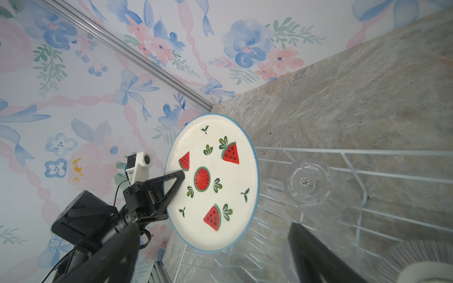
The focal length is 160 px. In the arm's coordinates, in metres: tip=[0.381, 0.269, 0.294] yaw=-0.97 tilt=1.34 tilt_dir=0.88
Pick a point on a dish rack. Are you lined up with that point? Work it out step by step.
Dish rack: pixel (250, 261)
Going straight down, the gripper lands at: (359, 269)
Error right in the image ~ -0.197 m
Error up in the image ~ 0.029 m
Image right, in the arm's axes = (cos(yaw), sin(yaw)) = (cos(-0.97), sin(-0.97)) = (0.565, -0.825)
Image up, in the arm's axes = (-sin(yaw), cos(yaw)) = (0.825, 0.565)
Move = error right * image right + error up * image up = -0.197 * (0.565, -0.825) + 0.029 * (0.825, 0.565) = (-0.087, 0.179) m
Goal = tip + move = (0.381, 0.269) + (-0.087, 0.179) = (0.294, 0.448) m
Length of the move = sqrt((-0.087)**2 + 0.179**2) = 0.199 m
Lined up (within 0.02 m)? 0.199 >= 0.02, so no
